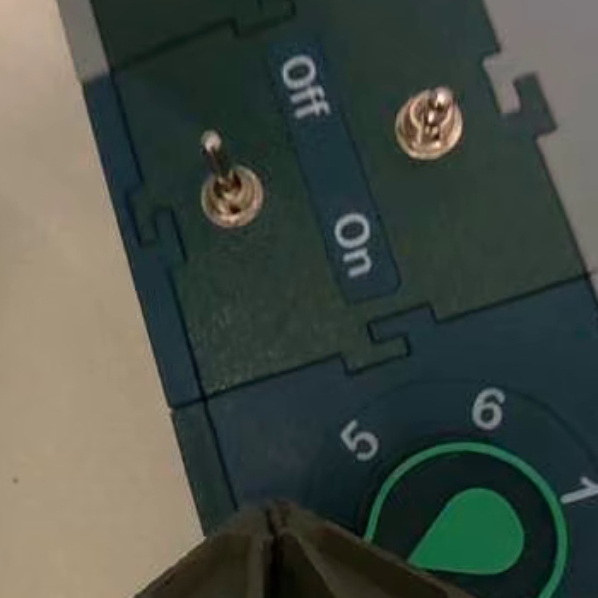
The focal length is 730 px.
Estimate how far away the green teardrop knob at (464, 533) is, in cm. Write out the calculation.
Physical size ≈ 1.8 cm
Endpoints: (438, 516), (512, 565)
Size in pixels = √((512 - 438)² + (565 - 516)²) = 89 px
Depth = focal length · physical size / size in pixels = 730 · 1.8 / 89 = 14.8 cm
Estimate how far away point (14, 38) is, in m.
0.314
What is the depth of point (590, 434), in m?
0.170
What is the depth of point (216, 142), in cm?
17.3
